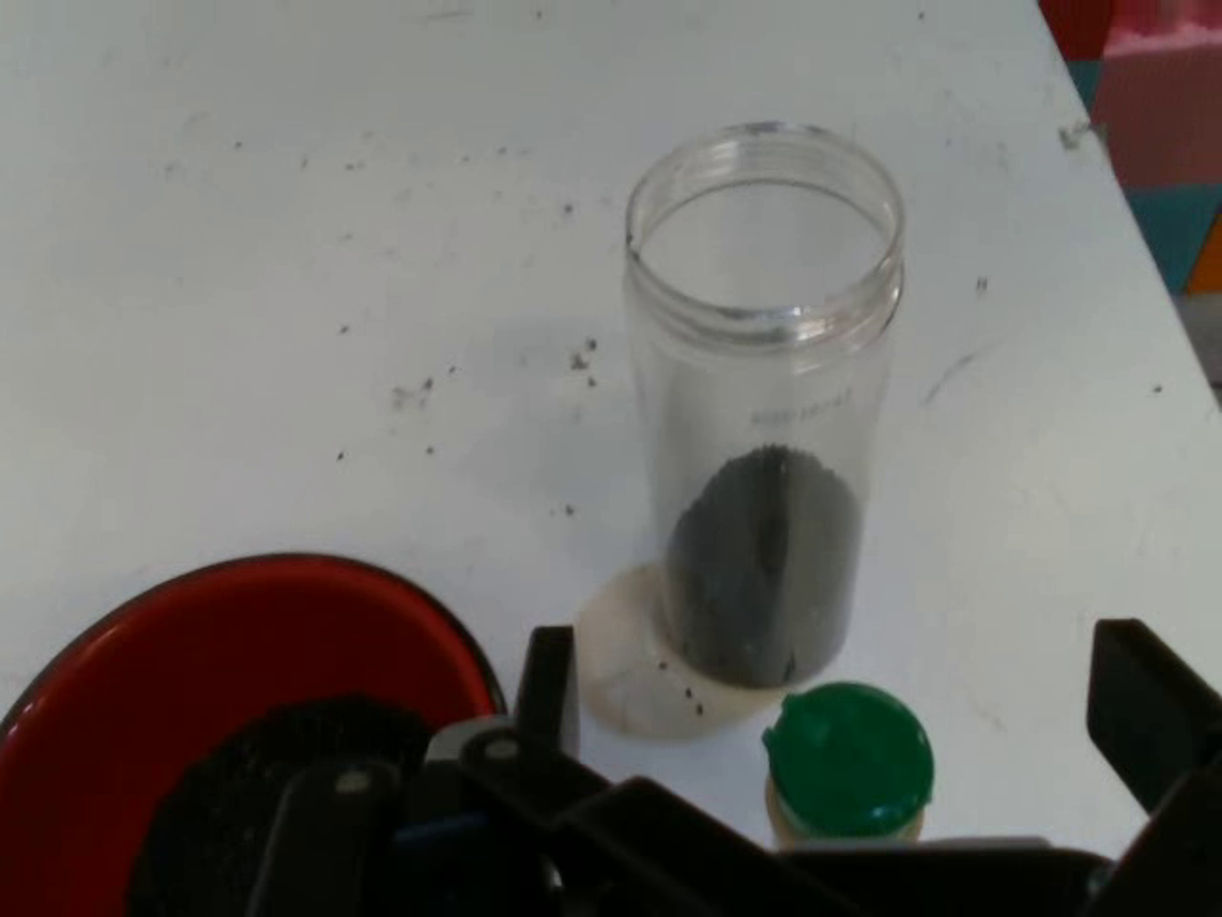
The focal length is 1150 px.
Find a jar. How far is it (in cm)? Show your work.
Location: (764, 438)
Endpoints: (638, 421), (873, 448)
Apparent size = sqrt((873 - 638)^2 + (448 - 421)^2) = 237 px
Actual size: about 6.0 cm
Distance = focal length * actual size / apparent size = 1150 * 6.0 / 237 = 29.1 cm
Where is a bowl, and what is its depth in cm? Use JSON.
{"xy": [182, 623], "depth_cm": 35.6}
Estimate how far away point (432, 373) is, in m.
0.479
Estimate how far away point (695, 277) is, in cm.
27.7
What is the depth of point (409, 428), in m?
0.462
